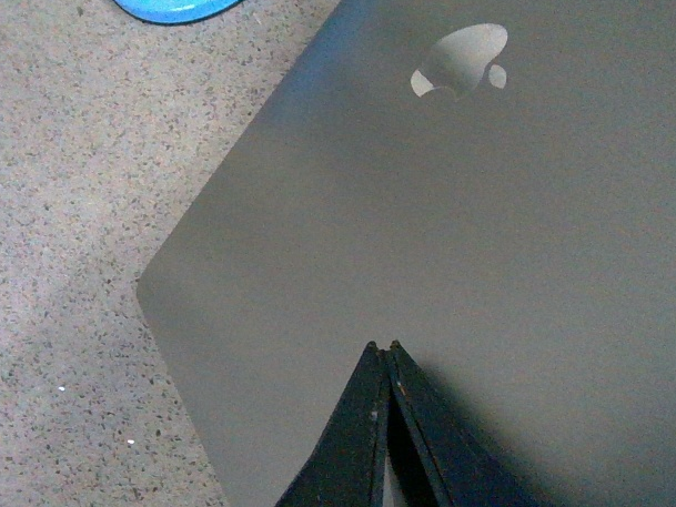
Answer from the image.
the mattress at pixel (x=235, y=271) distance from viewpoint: mattress not visible
